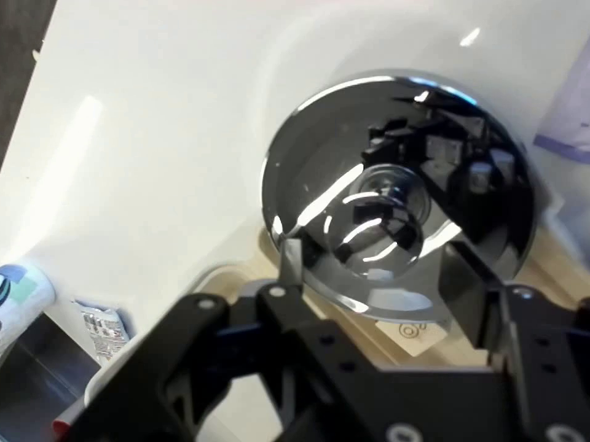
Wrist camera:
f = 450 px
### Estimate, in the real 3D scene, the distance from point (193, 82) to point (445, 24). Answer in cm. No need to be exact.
15 cm

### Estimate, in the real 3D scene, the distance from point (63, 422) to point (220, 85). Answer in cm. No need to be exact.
80 cm

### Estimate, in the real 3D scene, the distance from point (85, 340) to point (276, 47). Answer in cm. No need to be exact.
39 cm

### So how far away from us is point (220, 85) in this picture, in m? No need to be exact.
0.27 m

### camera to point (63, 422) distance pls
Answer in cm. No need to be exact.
81 cm

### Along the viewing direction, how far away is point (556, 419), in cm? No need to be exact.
7 cm

